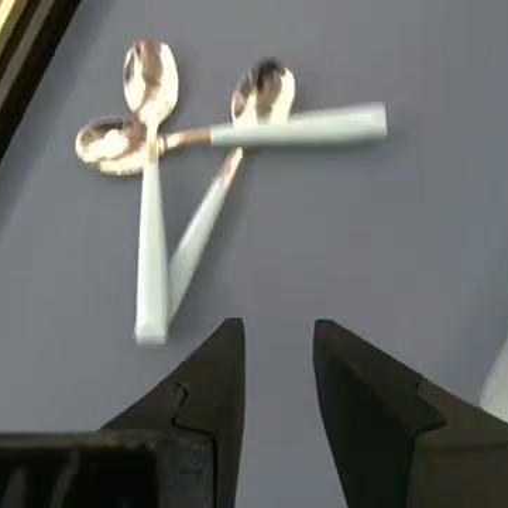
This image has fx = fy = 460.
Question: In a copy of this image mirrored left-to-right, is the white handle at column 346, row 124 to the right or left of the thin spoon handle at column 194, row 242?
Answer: Left.

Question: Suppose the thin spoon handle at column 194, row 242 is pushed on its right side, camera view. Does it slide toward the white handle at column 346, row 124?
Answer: No.

